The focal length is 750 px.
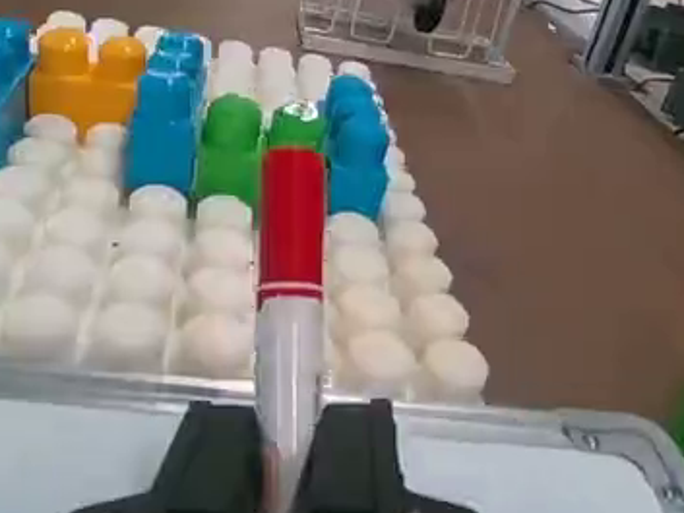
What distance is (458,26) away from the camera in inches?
35.93

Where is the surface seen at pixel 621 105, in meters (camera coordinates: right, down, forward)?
(0.304, -0.165, 0.807)

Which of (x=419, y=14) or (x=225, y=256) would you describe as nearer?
(x=225, y=256)

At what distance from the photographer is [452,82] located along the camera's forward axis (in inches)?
29.31

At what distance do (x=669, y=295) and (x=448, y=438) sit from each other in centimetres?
25.4

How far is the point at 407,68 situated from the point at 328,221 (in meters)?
0.42

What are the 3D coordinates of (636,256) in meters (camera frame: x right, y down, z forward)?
(0.197, 0.000, 0.502)

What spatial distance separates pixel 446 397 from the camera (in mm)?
289

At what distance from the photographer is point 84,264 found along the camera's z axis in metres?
0.30

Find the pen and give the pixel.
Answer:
(287, 299)

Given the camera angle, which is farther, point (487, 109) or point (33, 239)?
point (487, 109)

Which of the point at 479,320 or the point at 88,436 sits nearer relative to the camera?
the point at 88,436

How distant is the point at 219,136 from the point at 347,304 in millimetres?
107

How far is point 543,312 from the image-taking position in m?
0.42

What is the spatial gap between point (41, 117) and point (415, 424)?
0.854 feet

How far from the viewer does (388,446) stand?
128 millimetres

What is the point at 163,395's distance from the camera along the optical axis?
0.26 m

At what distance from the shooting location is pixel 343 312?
31.3 cm
